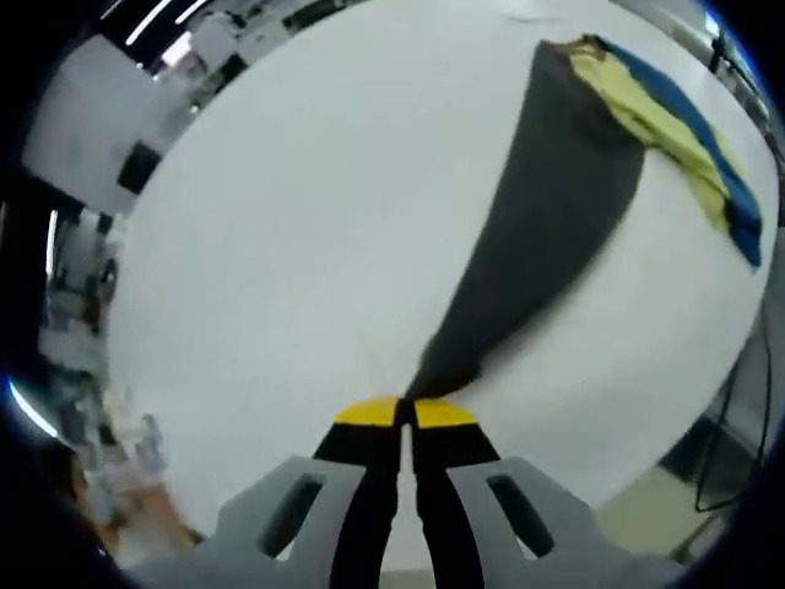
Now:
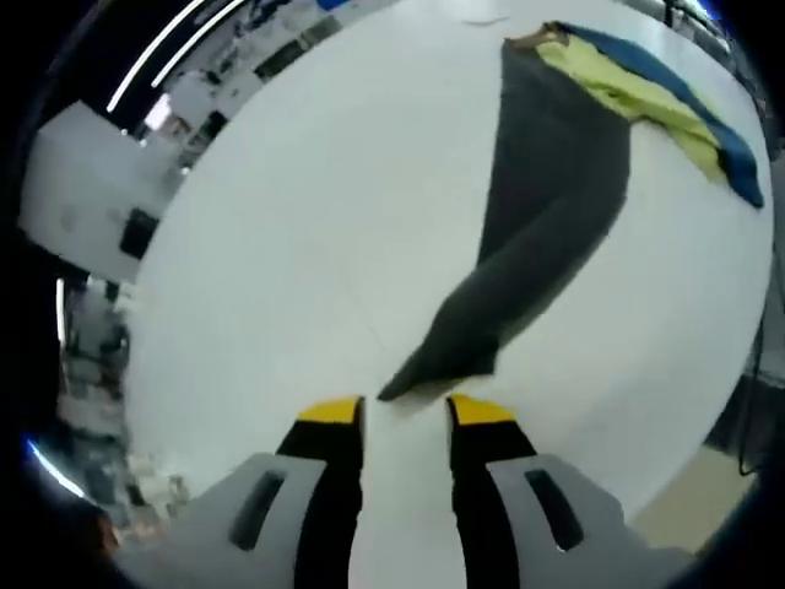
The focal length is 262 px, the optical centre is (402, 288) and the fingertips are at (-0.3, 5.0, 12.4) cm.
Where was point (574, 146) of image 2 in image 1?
[586, 161]
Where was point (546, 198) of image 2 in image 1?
[550, 205]
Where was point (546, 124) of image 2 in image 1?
[563, 132]
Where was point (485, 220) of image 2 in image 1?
[487, 219]
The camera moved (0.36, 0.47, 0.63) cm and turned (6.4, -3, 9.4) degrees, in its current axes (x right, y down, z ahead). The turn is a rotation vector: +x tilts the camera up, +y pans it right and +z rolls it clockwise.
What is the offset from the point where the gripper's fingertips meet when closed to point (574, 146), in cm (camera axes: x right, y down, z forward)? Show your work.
Same point in image 1: (586, 161)
Lens distortion: too large to triangulate
Estimated depth: about 16.3 cm
Right of the camera: about 14.7 cm
Down from the camera: about -12.1 cm
Offset = (right, down, depth) - fingertips = (14.7, -12.1, 16.3) - (-0.3, 5.0, 12.4) = (15.0, -17.1, 3.9) cm
Would closing now pinch that exact spot? no
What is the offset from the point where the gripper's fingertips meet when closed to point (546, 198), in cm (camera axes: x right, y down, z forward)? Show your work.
Same point in image 1: (550, 205)
Lens distortion: too large to triangulate
Estimated depth: about 16.4 cm
Right of the camera: about 10.6 cm
Down from the camera: about -6.7 cm
Offset = (right, down, depth) - fingertips = (10.6, -6.7, 16.4) - (-0.3, 5.0, 12.4) = (10.9, -11.7, 4.0) cm
Would closing now pinch that exact spot? no
